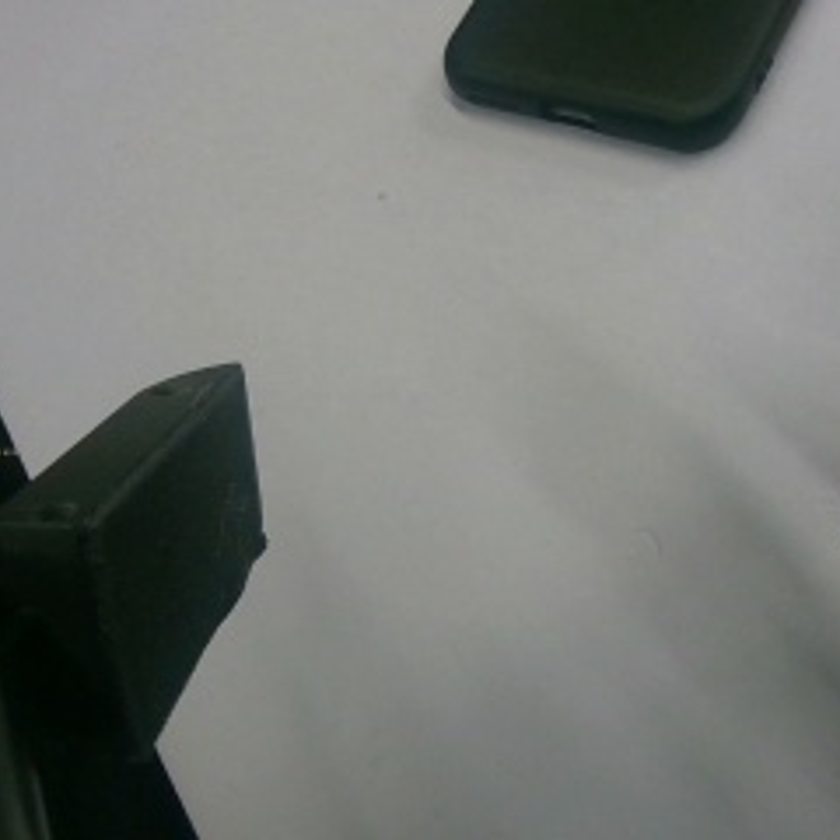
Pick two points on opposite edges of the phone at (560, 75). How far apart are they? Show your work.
Real size ≈ 7.4 cm
Edges: (449, 75), (764, 75)
Size in pixels = 764 − 449 = 315 px
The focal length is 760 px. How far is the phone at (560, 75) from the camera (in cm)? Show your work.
Depth = focal length × real size / size in pixels = 760 × 7.4 / 315 = 17.9 cm
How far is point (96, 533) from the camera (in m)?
0.067
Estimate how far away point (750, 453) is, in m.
0.141
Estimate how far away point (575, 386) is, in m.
0.156
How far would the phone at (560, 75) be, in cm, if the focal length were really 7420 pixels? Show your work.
Depth = focal length × real size / size in pixels = 7420 × 7.4 / 315 = 174.3 cm
